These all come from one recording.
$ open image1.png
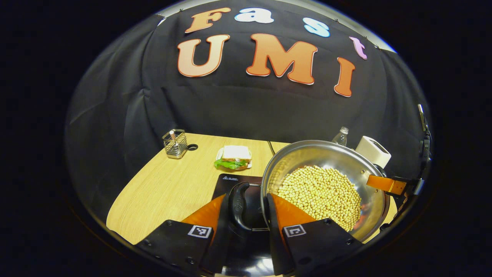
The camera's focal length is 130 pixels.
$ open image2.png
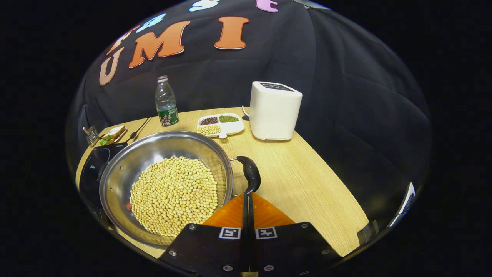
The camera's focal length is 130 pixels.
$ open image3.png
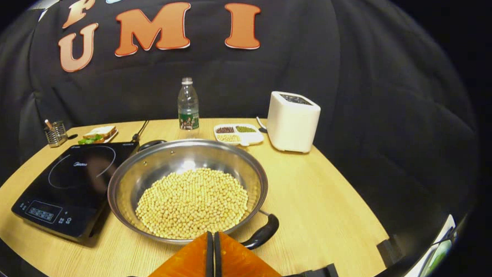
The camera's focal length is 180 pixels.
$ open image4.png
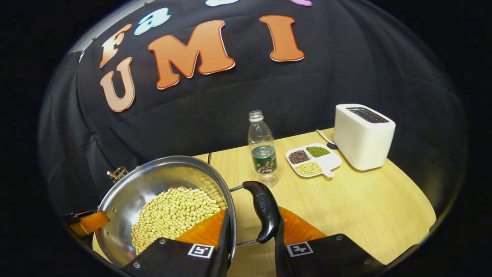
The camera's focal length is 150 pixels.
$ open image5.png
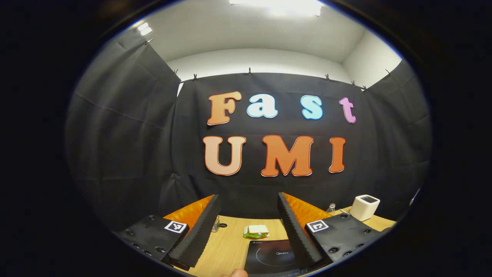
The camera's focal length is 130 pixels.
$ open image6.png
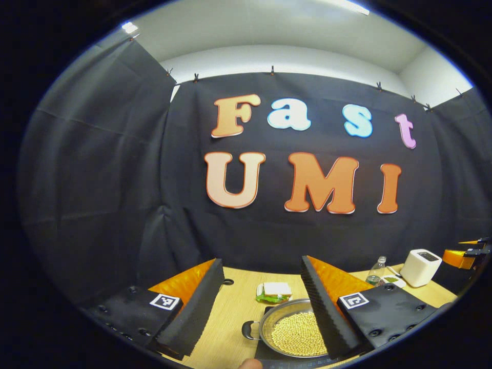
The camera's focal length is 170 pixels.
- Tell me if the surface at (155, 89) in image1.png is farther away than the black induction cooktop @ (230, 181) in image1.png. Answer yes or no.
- yes
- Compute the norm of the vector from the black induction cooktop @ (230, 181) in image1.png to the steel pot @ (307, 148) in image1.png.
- 21.8 centimetres
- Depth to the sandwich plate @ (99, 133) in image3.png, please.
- 44.4 centimetres
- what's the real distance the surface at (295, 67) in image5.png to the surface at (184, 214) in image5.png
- 248.8 centimetres
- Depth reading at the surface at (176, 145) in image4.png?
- 65.0 centimetres
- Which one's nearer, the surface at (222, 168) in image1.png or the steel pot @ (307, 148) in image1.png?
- the steel pot @ (307, 148) in image1.png
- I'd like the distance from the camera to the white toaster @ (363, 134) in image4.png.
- 26.9 centimetres
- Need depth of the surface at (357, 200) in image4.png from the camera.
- 23.9 centimetres
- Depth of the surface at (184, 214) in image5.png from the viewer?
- 8.5 centimetres
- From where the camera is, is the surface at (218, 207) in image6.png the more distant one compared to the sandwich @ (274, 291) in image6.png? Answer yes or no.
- yes
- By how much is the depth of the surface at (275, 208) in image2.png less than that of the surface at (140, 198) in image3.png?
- 16.1 centimetres
